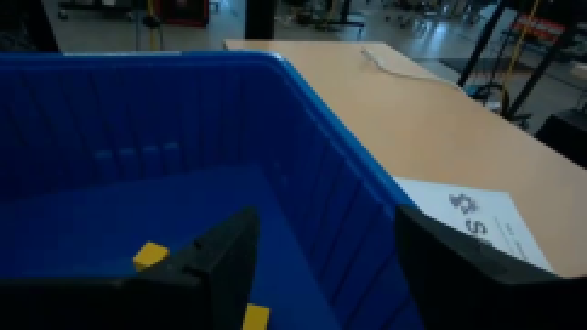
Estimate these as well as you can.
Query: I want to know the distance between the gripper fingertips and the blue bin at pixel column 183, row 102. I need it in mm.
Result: around 388 mm
